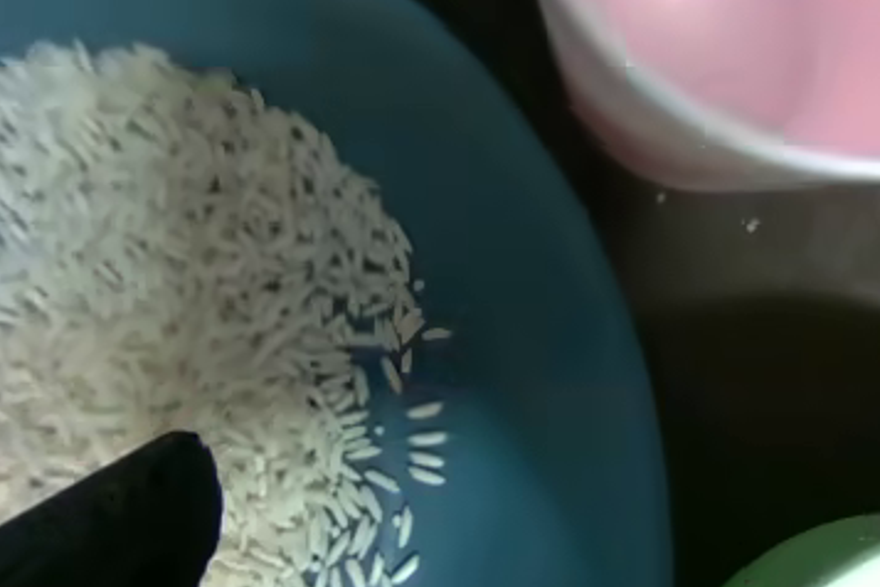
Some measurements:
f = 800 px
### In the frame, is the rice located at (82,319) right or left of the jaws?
Left

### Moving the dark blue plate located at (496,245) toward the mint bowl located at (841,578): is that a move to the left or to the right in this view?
Right

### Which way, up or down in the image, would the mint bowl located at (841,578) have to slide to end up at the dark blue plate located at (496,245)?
Up

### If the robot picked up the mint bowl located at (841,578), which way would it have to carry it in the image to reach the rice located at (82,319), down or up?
Up

